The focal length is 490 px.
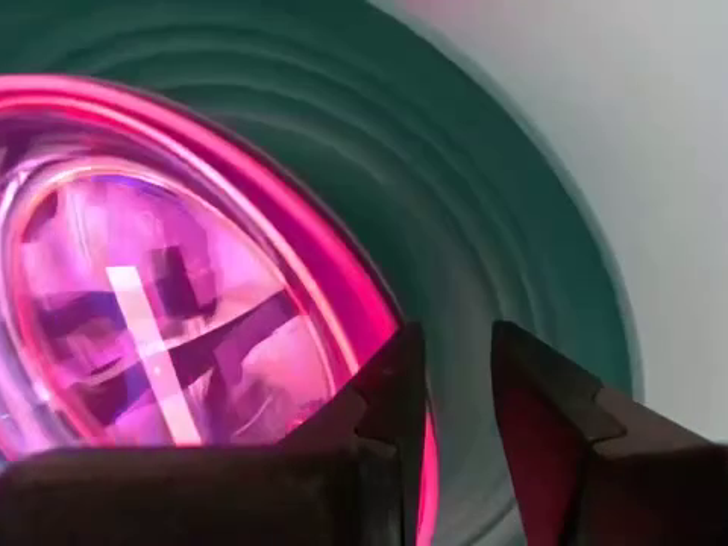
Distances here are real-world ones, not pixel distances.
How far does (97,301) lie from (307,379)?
0.07 m

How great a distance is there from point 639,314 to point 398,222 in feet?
0.25

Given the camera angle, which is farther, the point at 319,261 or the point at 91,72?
the point at 91,72

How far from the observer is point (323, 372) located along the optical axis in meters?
0.14

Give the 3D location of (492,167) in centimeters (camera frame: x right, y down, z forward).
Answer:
(3.6, -2.9, 13.4)

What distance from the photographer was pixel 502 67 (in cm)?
12.8

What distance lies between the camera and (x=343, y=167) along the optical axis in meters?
0.14

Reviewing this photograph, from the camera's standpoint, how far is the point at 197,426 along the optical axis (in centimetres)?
15.7

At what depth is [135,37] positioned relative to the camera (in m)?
0.14

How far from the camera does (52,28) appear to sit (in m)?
0.15

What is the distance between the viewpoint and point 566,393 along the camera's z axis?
7.0 cm

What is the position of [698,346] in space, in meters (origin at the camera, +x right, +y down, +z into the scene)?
(0.099, 0.022, 0.137)

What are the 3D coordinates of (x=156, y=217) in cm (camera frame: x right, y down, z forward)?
(-5.7, -1.5, 14.2)

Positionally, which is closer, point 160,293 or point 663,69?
point 663,69

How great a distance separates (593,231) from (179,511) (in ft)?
0.42

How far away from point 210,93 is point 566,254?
4.41 inches

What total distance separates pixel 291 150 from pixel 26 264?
90mm

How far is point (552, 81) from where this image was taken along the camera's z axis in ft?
0.41

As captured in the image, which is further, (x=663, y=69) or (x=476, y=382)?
(x=476, y=382)

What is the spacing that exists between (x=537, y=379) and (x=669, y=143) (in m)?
0.09

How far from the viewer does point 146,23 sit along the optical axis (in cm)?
14.3
